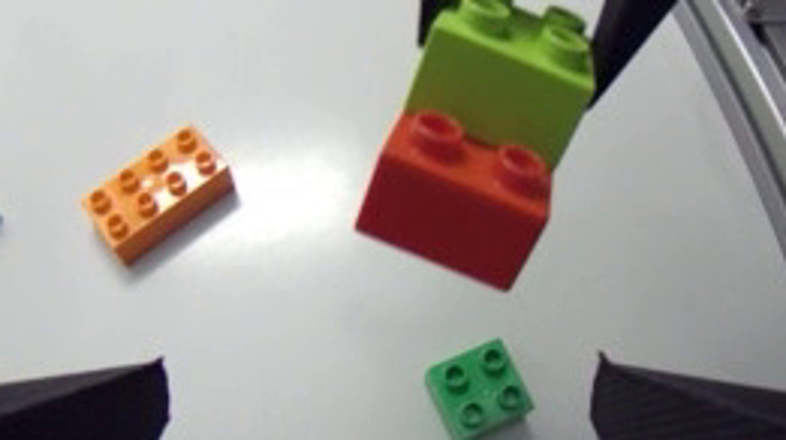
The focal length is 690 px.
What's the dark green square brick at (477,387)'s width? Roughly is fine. ~3 centimetres
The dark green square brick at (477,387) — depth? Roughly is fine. ~25 centimetres
